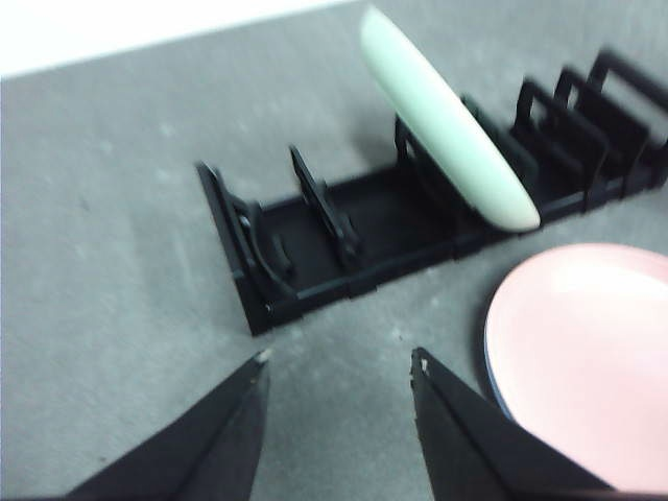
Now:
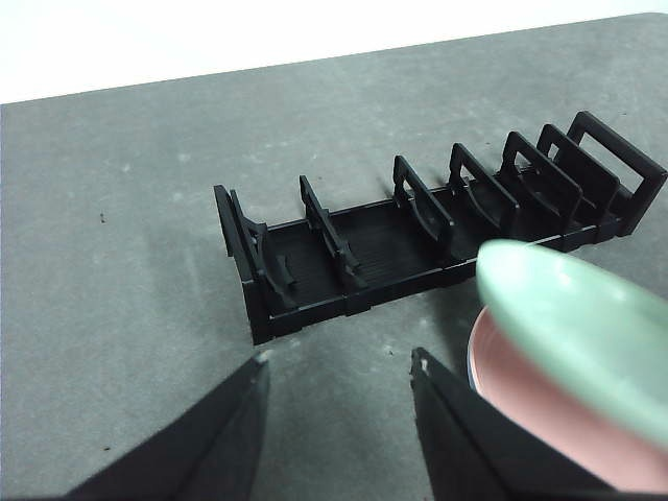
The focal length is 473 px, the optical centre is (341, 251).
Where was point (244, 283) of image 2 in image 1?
[235, 276]
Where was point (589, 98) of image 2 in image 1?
[611, 31]
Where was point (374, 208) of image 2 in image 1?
[376, 176]
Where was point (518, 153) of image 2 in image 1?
[534, 104]
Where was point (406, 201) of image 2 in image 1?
[410, 167]
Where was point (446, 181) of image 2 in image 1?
hidden
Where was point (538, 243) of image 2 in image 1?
[559, 204]
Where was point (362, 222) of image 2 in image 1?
[364, 192]
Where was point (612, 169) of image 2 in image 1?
[641, 113]
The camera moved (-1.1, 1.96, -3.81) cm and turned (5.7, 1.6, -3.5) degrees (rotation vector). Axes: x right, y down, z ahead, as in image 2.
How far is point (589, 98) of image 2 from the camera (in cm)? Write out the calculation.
Match in image 1: (611, 31)
Lens distortion: small
Corrected for the turn = (611, 31) rotated by (-5.7, -1.6, 3.5) degrees = (595, 104)
Parallax in x = 595 − 589 = 6 px, too small to triangulate
Depth ≈ 68.6 cm
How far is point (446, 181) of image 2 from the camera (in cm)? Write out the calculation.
Match in image 1: hidden, so can't triangulate
Depth ≈ 54.6 cm
